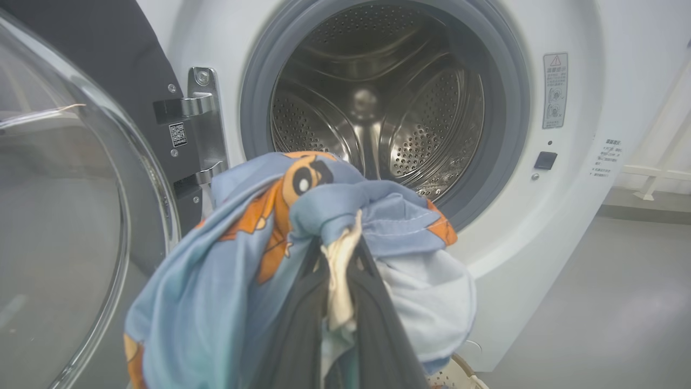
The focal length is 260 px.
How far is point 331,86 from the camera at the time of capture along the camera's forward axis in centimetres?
60.2

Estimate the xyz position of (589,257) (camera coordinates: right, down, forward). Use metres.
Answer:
(0.908, 0.181, 0.957)

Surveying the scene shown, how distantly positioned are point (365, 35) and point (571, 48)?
395 millimetres

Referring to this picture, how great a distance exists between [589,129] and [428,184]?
1.237 ft

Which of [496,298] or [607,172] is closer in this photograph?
[607,172]

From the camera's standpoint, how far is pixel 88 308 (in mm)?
195

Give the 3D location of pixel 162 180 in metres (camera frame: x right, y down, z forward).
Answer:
(-0.109, -0.017, 0.155)

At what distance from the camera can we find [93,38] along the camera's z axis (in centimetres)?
15.9

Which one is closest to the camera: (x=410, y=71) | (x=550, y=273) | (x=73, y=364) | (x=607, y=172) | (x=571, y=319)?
(x=73, y=364)

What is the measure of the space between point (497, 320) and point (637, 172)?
5.107 feet

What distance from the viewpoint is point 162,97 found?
222 millimetres

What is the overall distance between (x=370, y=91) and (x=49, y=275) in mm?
596

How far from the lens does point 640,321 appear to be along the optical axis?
70.3cm

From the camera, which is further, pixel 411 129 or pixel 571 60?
pixel 411 129

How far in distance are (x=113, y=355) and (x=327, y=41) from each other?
605mm

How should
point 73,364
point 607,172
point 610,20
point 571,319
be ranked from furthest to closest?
point 571,319 → point 607,172 → point 610,20 → point 73,364

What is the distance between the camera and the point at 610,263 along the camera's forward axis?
929 millimetres

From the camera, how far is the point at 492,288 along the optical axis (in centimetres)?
40.7

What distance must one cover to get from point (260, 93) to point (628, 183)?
6.463 ft

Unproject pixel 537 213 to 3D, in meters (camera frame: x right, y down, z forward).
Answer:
(0.259, 0.005, 0.353)

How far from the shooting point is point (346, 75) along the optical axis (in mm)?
589

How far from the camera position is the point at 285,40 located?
25.7cm

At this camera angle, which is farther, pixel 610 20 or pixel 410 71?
pixel 410 71
